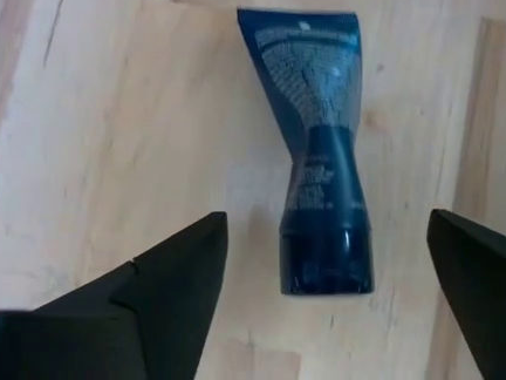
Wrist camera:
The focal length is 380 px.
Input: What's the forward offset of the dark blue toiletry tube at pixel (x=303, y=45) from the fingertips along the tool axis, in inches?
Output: 1.1 in
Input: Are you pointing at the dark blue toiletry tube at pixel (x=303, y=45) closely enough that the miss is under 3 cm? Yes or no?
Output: No
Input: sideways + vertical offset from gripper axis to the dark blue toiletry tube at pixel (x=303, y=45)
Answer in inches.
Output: 0.4 in left / 1.9 in up
